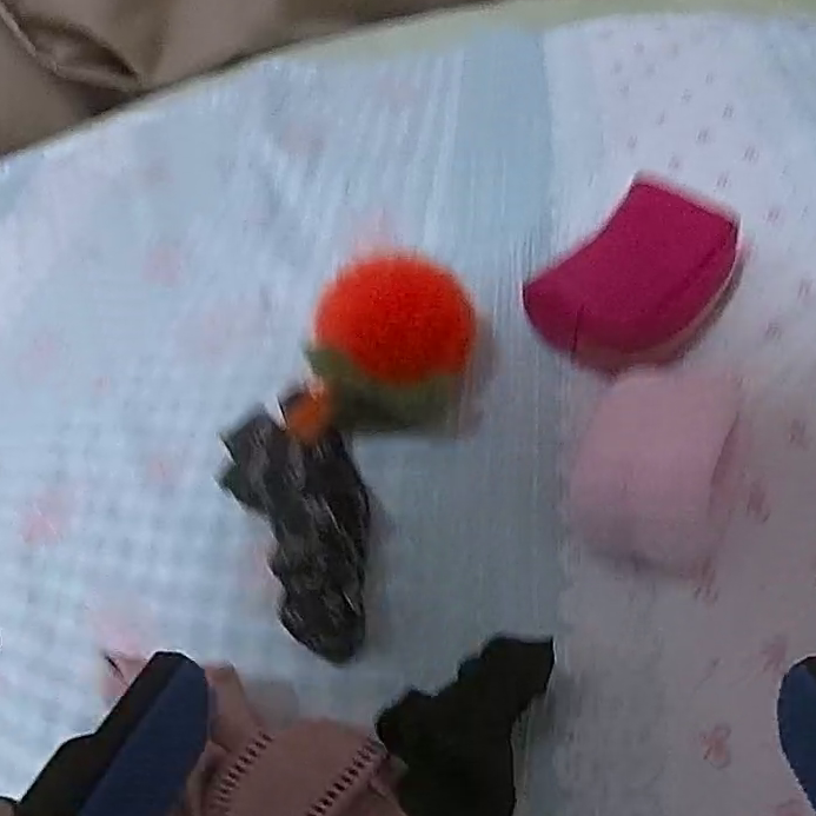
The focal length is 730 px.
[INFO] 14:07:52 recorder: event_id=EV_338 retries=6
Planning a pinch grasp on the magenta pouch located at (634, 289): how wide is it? The magenta pouch located at (634, 289): about 6.8 centimetres.
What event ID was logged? The logged event ID was EV_338.
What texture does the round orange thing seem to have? Fuzzy
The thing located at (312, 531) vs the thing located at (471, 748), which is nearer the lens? The thing located at (471, 748) is closest.
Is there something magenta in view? Yes, there is a magenta object on the right side.
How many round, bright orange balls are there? There is one round, bright orange ball.
